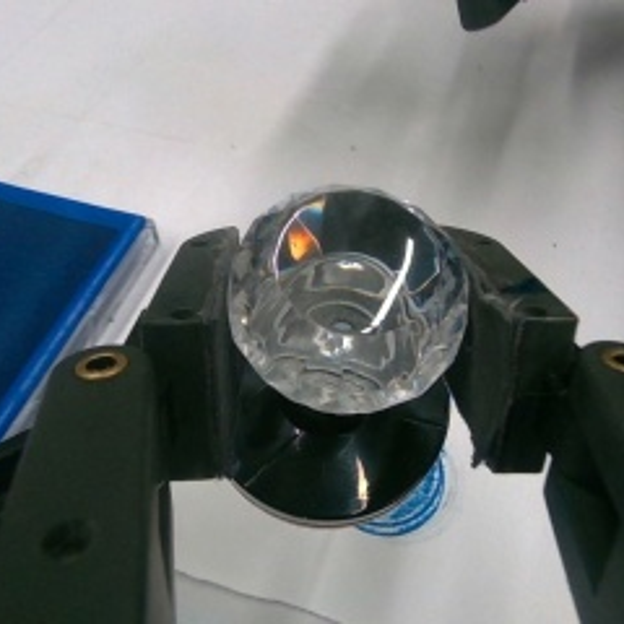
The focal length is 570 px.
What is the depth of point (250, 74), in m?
0.31
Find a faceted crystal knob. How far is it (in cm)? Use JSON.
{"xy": [347, 297], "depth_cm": 7.6}
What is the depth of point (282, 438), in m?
0.10
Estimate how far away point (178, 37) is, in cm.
33.4
